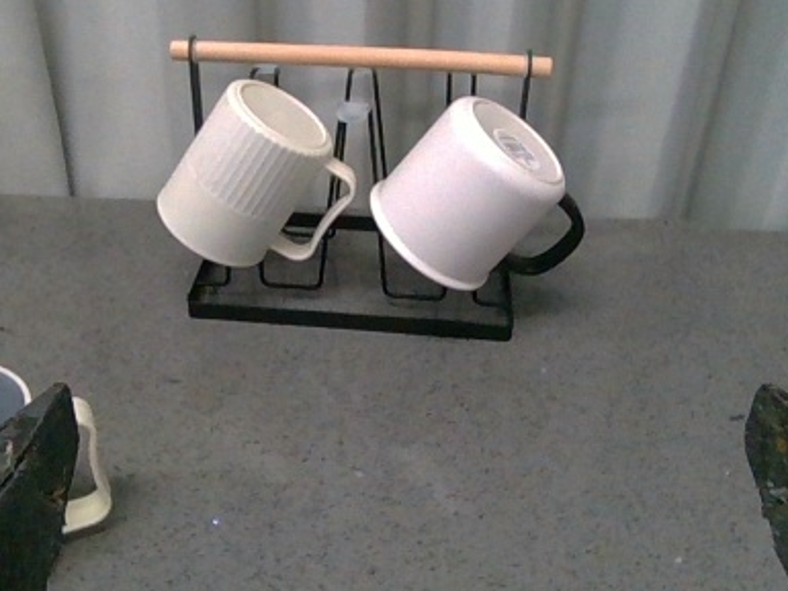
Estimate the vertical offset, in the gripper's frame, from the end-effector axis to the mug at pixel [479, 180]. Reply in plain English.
The up/down offset of the mug at pixel [479, 180] from the tool axis, in the gripper's own frame, is 14.3 cm down.

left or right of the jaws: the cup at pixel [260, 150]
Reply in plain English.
Aligning the TCP with the cup at pixel [260, 150] requires a shift to the left.

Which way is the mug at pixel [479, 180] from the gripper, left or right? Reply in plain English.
With the gripper as reference, the mug at pixel [479, 180] sits to the right.

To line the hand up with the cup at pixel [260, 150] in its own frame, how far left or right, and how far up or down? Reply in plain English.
The in-plane displacement from the gripper axis to the cup at pixel [260, 150] amounts to 5.0 cm left and 13.5 cm down.

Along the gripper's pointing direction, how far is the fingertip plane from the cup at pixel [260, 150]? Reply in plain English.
Projected onto the approach axis, the distance from the fingertips to the cup at pixel [260, 150] comes to 36.3 cm.

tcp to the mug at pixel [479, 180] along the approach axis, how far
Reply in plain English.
To be level with the mug at pixel [479, 180], the gripper must still advance 33.9 cm.

